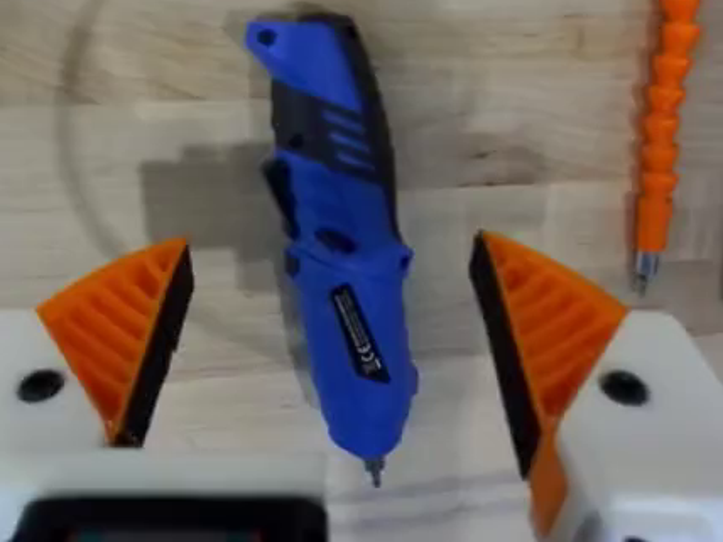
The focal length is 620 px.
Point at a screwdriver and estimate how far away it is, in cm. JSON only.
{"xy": [328, 171], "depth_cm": 24.4}
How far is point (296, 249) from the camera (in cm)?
25.7
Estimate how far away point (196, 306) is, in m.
0.295
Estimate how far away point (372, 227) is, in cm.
25.2
